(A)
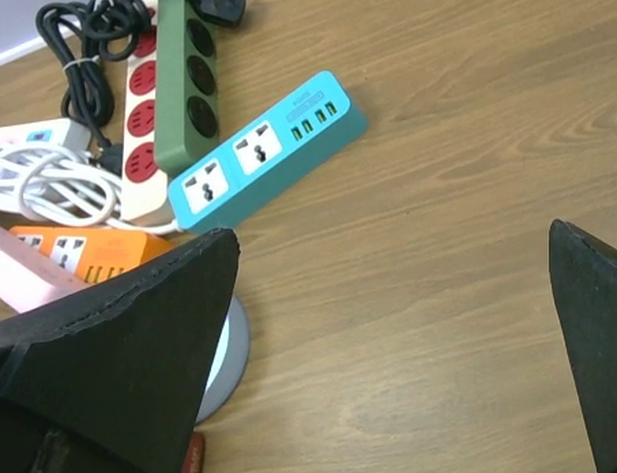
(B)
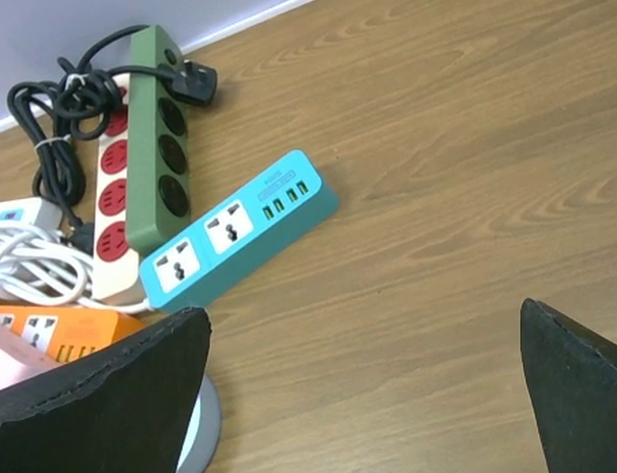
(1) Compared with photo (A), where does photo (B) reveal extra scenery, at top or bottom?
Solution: Top
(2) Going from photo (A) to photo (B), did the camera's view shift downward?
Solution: No
